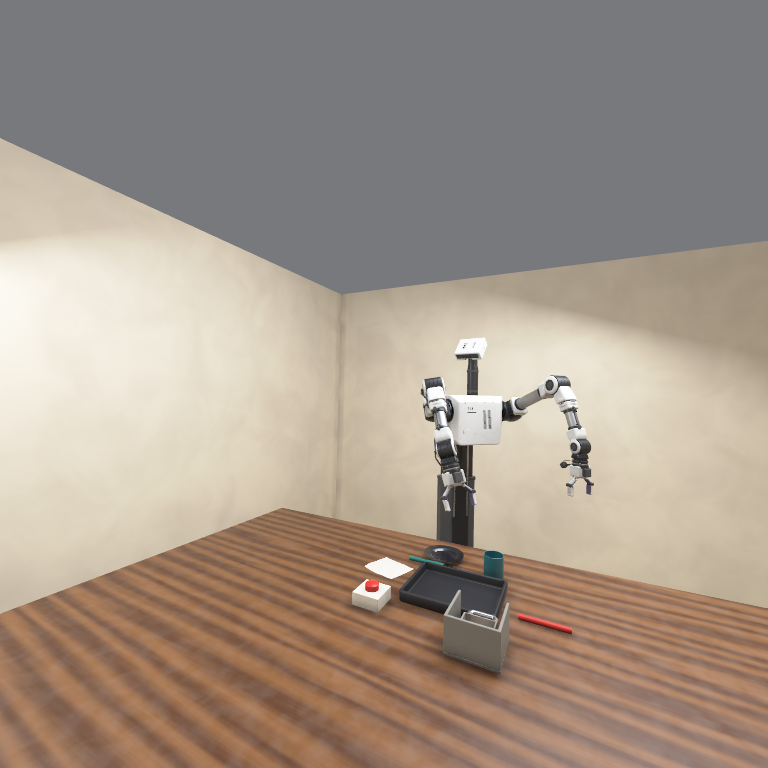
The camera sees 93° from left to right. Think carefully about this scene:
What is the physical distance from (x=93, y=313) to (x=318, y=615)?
1709 mm

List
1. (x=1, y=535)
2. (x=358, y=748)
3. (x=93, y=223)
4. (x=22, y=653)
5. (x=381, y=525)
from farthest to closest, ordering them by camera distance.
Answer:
1. (x=381, y=525)
2. (x=93, y=223)
3. (x=1, y=535)
4. (x=22, y=653)
5. (x=358, y=748)

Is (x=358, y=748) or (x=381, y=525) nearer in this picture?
(x=358, y=748)

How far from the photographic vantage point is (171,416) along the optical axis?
209.4 cm

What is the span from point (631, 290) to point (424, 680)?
2.70 metres

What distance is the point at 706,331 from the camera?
234.5 cm

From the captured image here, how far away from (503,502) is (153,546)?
2.36 metres

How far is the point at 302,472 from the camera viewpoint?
312.3cm

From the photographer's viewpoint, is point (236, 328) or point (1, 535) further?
point (236, 328)

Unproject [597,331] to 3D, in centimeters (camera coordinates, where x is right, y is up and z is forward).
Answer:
(152.8, 37.6, 262.0)

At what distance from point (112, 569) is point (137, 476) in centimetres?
45.4

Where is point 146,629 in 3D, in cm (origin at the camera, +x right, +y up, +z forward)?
(-64.4, -66.5, 99.2)

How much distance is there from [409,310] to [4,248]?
8.307 feet

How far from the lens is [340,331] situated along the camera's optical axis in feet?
11.88

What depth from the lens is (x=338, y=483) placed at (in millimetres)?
3566

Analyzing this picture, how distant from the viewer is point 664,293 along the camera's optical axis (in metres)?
2.45

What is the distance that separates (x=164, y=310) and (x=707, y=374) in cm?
332.6

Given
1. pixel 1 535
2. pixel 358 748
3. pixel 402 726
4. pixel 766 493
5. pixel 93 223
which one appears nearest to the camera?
pixel 358 748

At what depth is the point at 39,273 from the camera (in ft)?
5.15

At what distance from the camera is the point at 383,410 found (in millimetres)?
3374

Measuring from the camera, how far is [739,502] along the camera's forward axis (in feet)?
7.36

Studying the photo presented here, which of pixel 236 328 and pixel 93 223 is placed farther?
pixel 236 328

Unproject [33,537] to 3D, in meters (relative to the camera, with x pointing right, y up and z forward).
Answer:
(-1.491, -0.653, 1.558)
